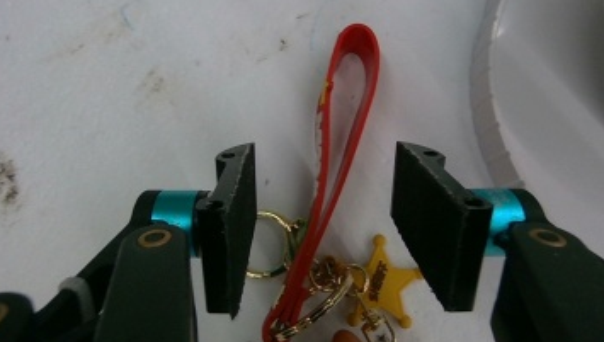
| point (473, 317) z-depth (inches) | 5 |
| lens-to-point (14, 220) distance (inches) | 5 |
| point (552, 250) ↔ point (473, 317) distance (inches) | 3 |
